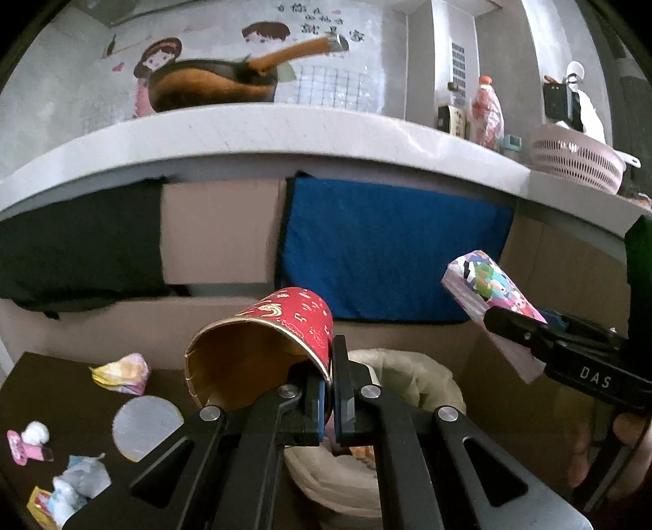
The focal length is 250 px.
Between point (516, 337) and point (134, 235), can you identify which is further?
point (134, 235)

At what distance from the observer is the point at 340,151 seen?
24.0cm

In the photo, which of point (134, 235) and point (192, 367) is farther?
point (134, 235)

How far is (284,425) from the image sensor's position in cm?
6.6

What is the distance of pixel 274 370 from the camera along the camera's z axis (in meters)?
0.137

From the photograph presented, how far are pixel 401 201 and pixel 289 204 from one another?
0.455 ft

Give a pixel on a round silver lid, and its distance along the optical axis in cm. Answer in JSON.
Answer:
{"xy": [147, 422], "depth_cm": 21.4}

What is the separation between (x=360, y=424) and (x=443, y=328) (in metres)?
0.407

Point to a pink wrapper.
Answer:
[27, 444]

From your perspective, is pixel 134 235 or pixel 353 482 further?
pixel 134 235

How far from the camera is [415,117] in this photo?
2.267 feet

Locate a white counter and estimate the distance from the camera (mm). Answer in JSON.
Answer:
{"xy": [285, 135], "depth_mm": 222}

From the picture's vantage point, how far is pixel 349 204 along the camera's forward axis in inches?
11.27

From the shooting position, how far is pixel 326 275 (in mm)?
316

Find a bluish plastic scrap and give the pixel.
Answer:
(82, 481)

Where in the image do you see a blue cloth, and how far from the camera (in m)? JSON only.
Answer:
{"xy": [391, 253], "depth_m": 0.323}

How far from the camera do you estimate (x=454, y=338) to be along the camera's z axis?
43.8 cm

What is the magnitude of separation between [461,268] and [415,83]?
851 mm

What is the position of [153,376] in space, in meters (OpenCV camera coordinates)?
(-0.274, 0.159, 0.304)

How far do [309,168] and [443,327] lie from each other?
13.82 inches

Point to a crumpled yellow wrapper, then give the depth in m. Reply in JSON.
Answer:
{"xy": [122, 373], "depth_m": 0.264}

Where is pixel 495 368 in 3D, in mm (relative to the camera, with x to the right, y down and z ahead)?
(352, 193, 408)

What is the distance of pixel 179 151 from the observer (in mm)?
203
